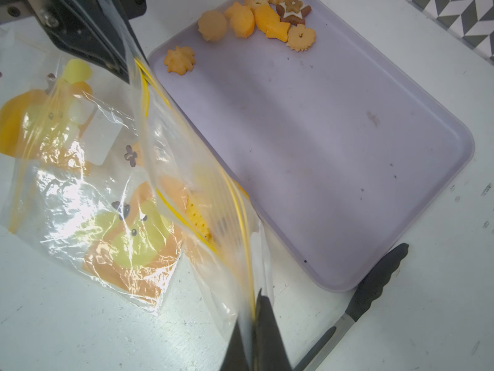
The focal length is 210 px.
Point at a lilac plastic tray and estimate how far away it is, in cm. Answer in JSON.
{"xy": [332, 144], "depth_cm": 27.7}
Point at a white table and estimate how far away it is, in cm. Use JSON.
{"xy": [58, 321], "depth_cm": 22.2}
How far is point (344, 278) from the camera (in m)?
0.233
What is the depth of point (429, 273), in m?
0.237
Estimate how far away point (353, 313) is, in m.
0.216
